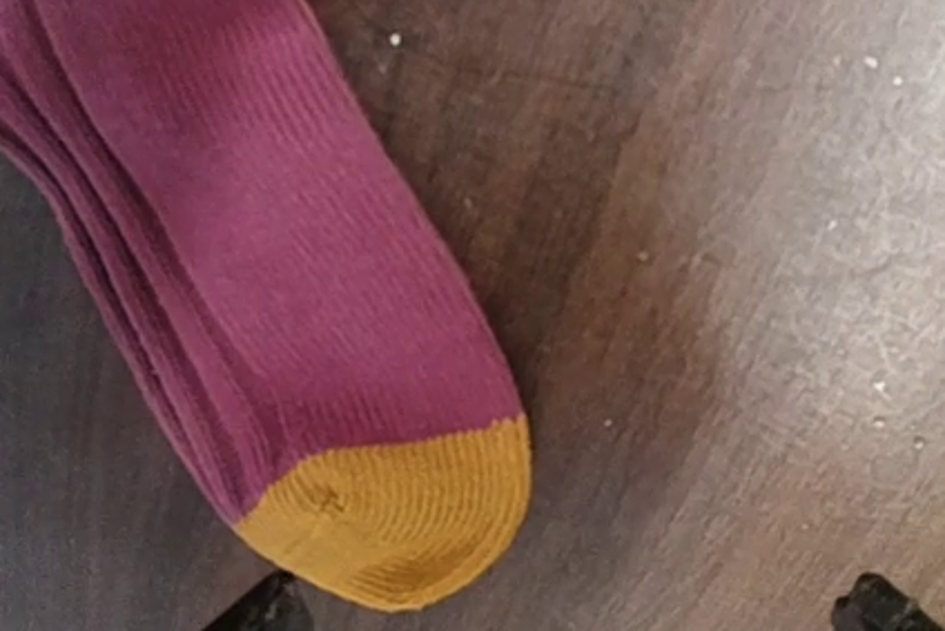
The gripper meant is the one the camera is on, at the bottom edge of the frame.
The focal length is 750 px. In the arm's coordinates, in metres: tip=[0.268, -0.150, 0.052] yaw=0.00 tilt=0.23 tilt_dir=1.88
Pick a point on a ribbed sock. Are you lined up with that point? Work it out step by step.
Ribbed sock: pixel (137, 50)
Where the gripper would land: (590, 466)
Error right in the picture ~ -0.074 m
Error up in the picture ~ 0.079 m
Picture right, in the arm's axes = (cos(yaw), sin(yaw)) = (cos(0.00), sin(0.00)) = (1.000, 0.000)
Picture up, in the arm's axes = (-sin(yaw), cos(yaw)) = (0.000, 1.000)
Move = error right * picture right + error up * picture up = -0.074 * (1.000, 0.000) + 0.079 * (0.000, 1.000) = (-0.074, 0.079) m
New position = tip + move = (0.268, -0.150) + (-0.074, 0.079) = (0.194, -0.071) m
Length of the move = sqrt((-0.074)**2 + 0.079**2) = 0.108 m
Lined up (within 0.02 m)? 0.108 >= 0.02, so no
